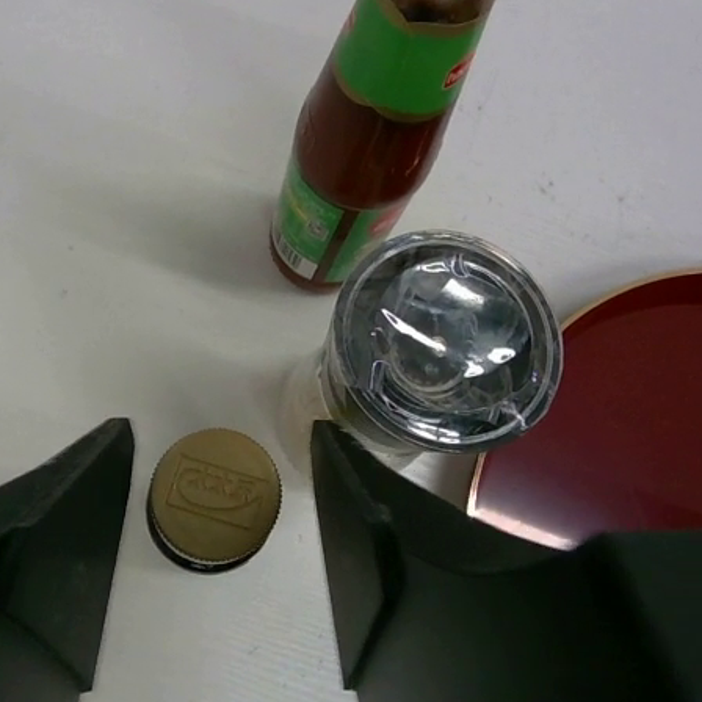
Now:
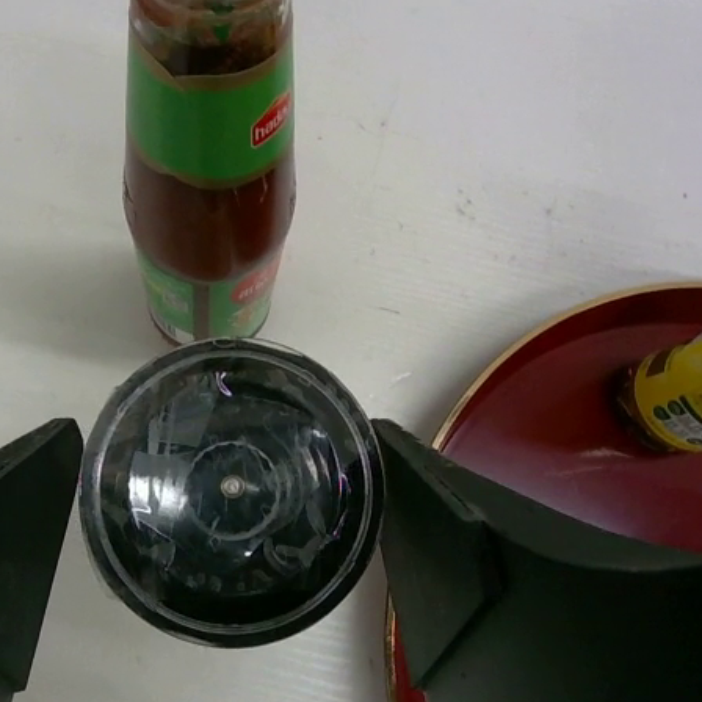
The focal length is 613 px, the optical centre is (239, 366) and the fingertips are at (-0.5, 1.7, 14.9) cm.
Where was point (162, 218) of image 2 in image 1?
[342, 146]
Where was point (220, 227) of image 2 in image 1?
[385, 160]
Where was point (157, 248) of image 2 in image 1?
[325, 174]
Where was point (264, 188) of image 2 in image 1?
[424, 133]
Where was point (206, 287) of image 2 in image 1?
[355, 214]
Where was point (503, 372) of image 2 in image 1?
[573, 330]
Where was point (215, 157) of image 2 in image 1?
[409, 94]
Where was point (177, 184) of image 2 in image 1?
[370, 115]
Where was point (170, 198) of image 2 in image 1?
[355, 127]
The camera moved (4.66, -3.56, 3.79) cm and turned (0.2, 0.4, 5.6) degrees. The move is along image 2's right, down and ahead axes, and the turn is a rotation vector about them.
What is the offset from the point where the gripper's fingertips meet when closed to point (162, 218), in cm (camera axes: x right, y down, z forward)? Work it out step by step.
Match in image 1: (342, 146)
Lens distortion: small
Corrected for the turn = (342, 146) rotated by (-0.2, -0.4, -5.6) degrees = (316, 140)
Shift in x = 316 − 162 = 154 px
Pixels from centre = 316 − 239 = 77 px
Depth = (focal length × move right − pixels from centre × move ahead) ÷ shift = (613 × 4.66 − 77 × 3.79) ÷ 154 = (2856.58 − 291.83) ÷ 154 = 2564.75 ÷ 154 = 16.7 cm
Right of the camera = (x − centre x) × depth ÷ focal length = (162 − 239) × 16.7 ÷ 613 = -2.1 cm
Down from the camera = (y − centre y) × depth ÷ focal length = (218 − 366) × 16.7 ÷ 613 = -4.0 cm
From the fingertips = (right, down, depth) − fingertips = (-2.1, -4.0, 16.7) − (-0.5, 1.7, 14.9) = (-1.6, -5.7, 1.8) cm
Would closing now pinch that exact spot? no
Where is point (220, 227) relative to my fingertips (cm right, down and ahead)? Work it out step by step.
Match in image 1: (385, 160)
Lens distortion: small
Corrected for the turn = (385, 160) rotated by (-0.2, -0.4, -5.6) degrees = (360, 150)
Shift in x = 360 − 220 = 140 px
Pixels from centre = 360 − 239 = 121 px
Depth = (focal length × move right − pixels from centre × move ahead) ÷ shift = (613 × 4.66 − 121 × 3.79) ÷ 140 = (2856.58 − 458.59) ÷ 140 = 2397.99 ÷ 140 = 17.1 cm
Right of the camera = (x − centre x) × depth ÷ focal length = (220 − 239) × 17.1 ÷ 613 = -0.5 cm
Down from the camera = (y − centre y) × depth ÷ focal length = (227 − 366) × 17.1 ÷ 613 = -3.9 cm
From the fingertips = (right, down, depth) − fingertips = (-0.5, -3.9, 17.1) − (-0.5, 1.7, 14.9) = (0.0, -5.6, 2.2) cm
Would closing now pinch that exact spot? no
